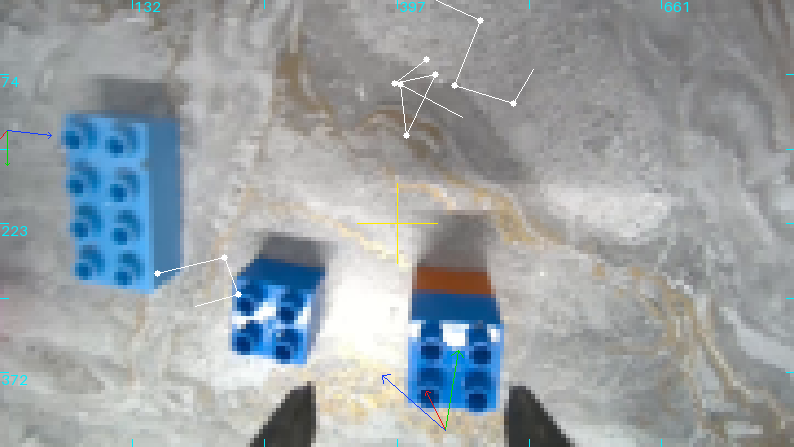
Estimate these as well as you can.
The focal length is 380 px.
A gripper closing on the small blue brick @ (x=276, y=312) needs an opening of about 3 cm.
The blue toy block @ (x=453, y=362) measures 3 cm across.
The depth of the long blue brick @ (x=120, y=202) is 14 cm.
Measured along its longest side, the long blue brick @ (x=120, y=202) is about 6 cm.
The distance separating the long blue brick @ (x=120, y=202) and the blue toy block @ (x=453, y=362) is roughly 13 cm.
